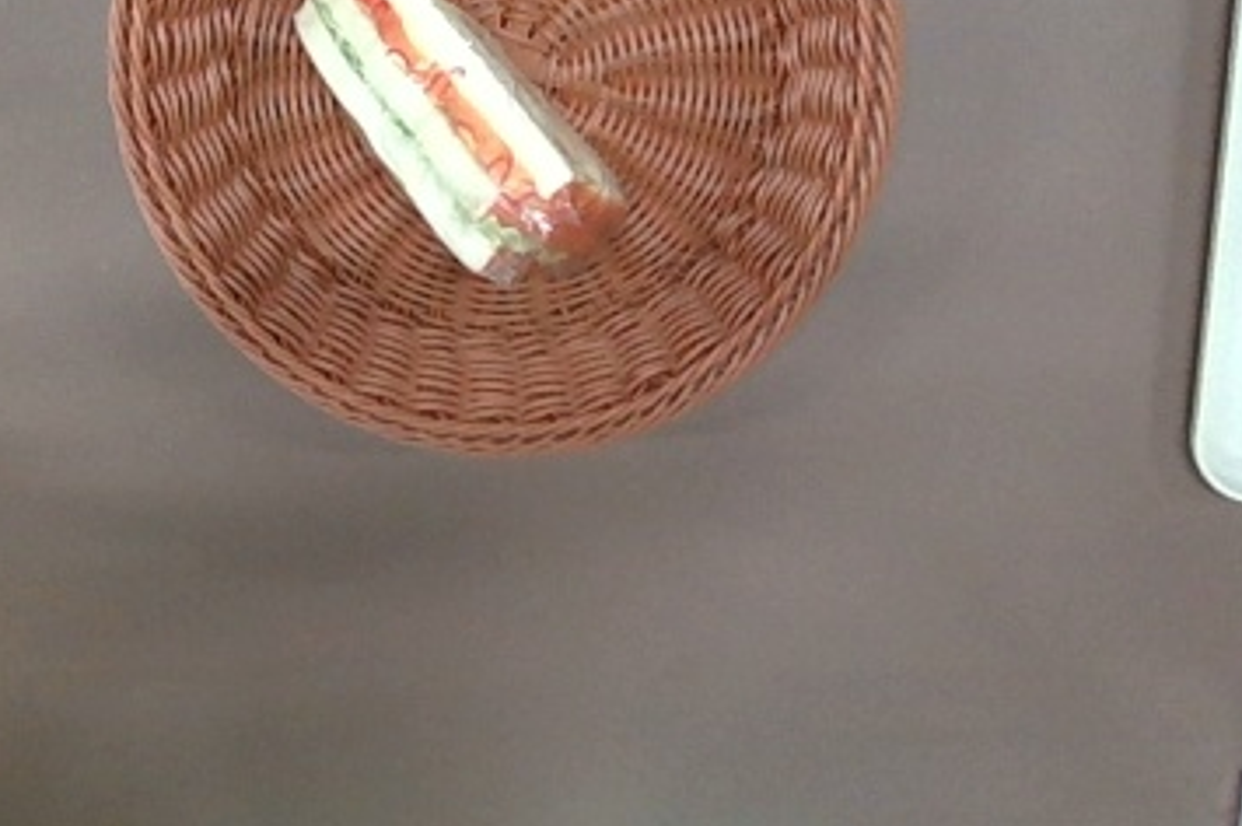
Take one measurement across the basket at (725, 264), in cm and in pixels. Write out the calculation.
True span ≈ 28.9 cm
Opposite edges: (110, 47), (897, 47)
Apparent span = 897 − 110 = 787 px
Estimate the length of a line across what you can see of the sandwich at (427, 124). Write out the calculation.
True span ≈ 5.4 cm
Opposite edges: (384, 164), (500, 57)
Apparent span = √((500 − 384)² + (164 − 57)²) = 158 px
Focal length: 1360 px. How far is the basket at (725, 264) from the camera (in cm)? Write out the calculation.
Distance = focal length × true span ÷ apparent span = 1360 × 28.9 ÷ 787 = 49.9 cm
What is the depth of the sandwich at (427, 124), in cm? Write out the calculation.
Distance = focal length × true span ÷ apparent span = 1360 × 5.4 ÷ 158 = 46.5 cm
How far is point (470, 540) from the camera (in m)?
0.624
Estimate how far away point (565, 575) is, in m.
0.629
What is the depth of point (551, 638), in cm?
64.0
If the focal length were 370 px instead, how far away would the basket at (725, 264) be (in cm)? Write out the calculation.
Distance = focal length × true span ÷ apparent span = 370 × 28.9 ÷ 787 = 13.6 cm
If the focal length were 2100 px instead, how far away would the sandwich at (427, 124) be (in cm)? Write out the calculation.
Distance = focal length × true span ÷ apparent span = 2100 × 5.4 ÷ 158 = 71.8 cm
